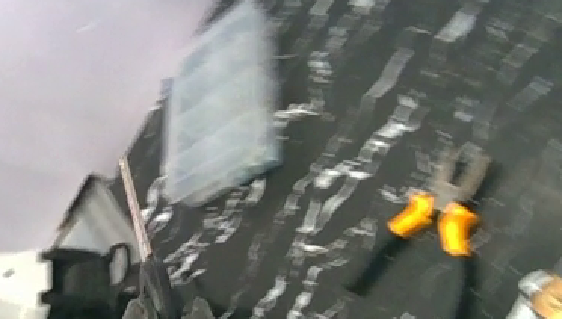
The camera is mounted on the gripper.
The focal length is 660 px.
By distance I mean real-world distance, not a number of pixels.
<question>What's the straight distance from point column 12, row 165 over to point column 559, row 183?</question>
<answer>66.9 centimeters.</answer>
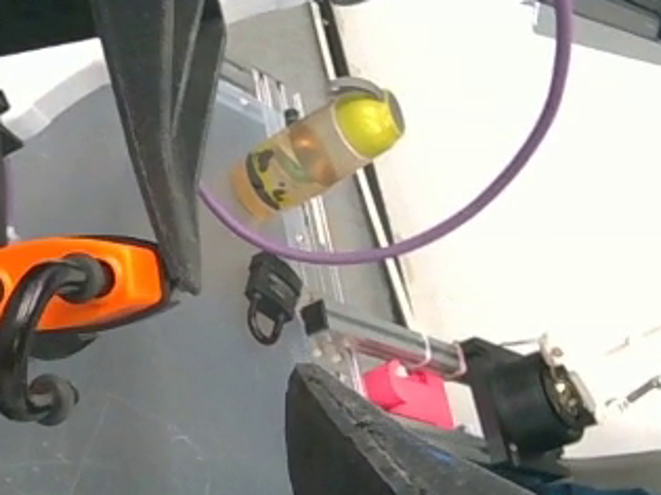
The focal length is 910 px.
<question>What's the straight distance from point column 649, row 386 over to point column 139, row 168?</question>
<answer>97.0 centimeters.</answer>
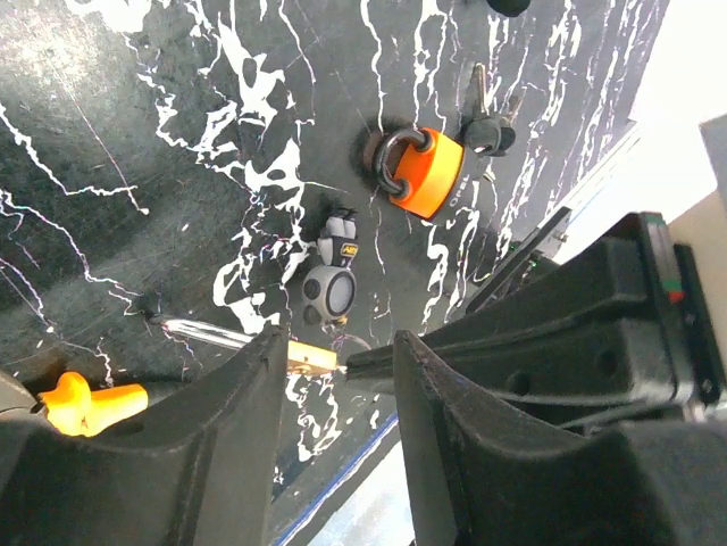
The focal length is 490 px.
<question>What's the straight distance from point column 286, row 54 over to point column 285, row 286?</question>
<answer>10.4 centimeters.</answer>
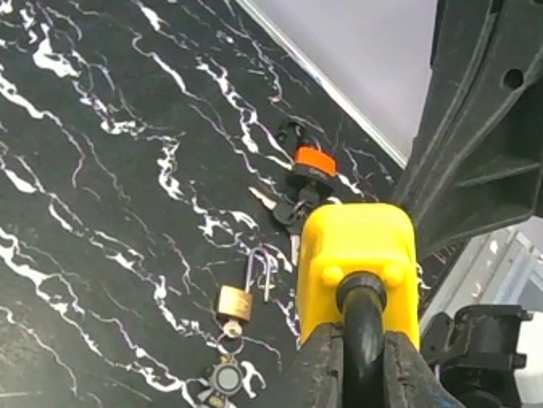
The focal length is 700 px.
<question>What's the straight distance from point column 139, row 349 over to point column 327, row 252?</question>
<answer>44.4 centimeters.</answer>
